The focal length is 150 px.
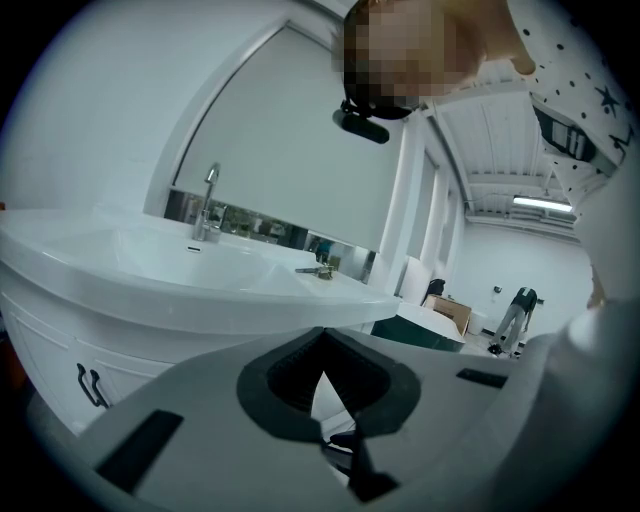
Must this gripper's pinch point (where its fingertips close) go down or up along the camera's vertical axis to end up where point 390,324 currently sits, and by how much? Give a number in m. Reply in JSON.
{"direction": "down", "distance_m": 0.253}

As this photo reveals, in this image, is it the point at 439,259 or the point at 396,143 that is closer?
the point at 396,143

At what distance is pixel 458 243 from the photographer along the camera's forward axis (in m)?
2.60

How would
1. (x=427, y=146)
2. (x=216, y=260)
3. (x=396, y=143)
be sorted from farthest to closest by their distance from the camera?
1. (x=427, y=146)
2. (x=396, y=143)
3. (x=216, y=260)

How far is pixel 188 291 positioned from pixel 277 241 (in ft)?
3.02

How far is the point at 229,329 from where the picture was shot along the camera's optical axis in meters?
0.15

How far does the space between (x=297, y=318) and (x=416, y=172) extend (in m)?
1.65

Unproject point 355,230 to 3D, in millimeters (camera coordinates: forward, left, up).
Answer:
(1124, -260, 177)

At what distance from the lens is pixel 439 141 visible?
142.8cm

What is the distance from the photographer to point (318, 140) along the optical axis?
81.8 cm

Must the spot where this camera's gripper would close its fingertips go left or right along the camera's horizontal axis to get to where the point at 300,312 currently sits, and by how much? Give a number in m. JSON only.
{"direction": "left", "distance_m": 0.037}

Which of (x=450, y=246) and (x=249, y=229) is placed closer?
(x=249, y=229)

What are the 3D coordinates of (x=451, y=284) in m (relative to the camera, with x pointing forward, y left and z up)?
(2.766, -2.953, -0.699)

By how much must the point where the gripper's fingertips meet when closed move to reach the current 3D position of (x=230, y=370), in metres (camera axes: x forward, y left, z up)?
(-0.063, 0.045, 0.006)

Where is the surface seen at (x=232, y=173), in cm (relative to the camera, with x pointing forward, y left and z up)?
(62.8, 43.5, 39.5)

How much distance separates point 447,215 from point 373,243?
89.63 inches

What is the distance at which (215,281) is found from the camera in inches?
16.19

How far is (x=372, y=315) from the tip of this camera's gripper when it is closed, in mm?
221

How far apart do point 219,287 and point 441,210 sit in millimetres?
2524

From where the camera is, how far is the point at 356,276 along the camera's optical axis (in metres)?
1.65

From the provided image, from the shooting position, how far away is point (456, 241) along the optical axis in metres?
2.41

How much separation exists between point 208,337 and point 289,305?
0.394ft

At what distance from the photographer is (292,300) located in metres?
0.19

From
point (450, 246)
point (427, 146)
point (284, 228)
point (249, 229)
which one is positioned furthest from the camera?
point (450, 246)

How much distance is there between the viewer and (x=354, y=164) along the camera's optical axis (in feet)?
3.27

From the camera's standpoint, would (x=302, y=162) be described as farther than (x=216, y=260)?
Yes

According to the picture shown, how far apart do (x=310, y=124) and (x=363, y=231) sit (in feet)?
2.78
